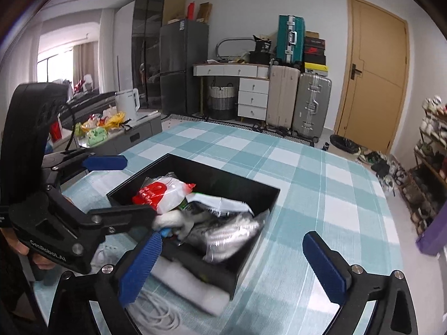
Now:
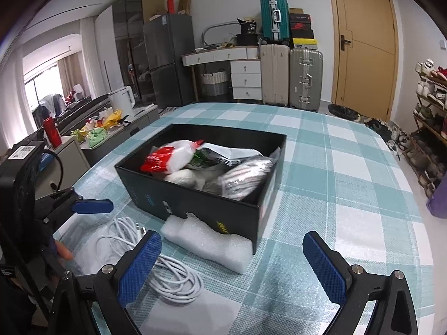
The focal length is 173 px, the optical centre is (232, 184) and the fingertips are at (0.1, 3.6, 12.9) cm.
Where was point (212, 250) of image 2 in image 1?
[192, 295]
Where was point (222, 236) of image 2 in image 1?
[202, 285]
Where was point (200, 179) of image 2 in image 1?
[189, 222]
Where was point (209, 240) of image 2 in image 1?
[190, 287]
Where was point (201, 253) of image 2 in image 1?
[182, 294]
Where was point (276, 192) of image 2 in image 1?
[261, 242]
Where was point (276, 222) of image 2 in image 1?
[256, 272]
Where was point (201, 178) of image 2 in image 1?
[190, 221]
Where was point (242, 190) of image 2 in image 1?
[225, 252]
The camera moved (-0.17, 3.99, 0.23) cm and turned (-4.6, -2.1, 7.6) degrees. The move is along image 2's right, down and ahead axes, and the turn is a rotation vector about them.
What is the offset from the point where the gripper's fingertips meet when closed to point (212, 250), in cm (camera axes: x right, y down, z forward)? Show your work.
Same point in image 1: (192, 295)
Lens distortion: too large to triangulate
Estimated depth ≈ 13.8 cm
Right of the camera ≈ -1.7 cm
Down from the camera ≈ 5.5 cm
From the fingertips = (right, down, depth) - fingertips = (-1.7, 5.5, 13.8) - (0.1, 3.6, 12.9) = (-1.8, 1.9, 0.9) cm
Would the fingertips close on that exact spot? no
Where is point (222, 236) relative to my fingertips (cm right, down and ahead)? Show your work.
Same point in image 1: (202, 285)
Lens distortion: too large to triangulate
Estimated depth ≈ 14.4 cm
Right of the camera ≈ -0.9 cm
Down from the camera ≈ 4.5 cm
From the fingertips = (right, down, depth) - fingertips = (-0.9, 4.5, 14.4) - (0.1, 3.6, 12.9) = (-1.0, 0.9, 1.5) cm
Would the fingertips close on that exact spot? maybe
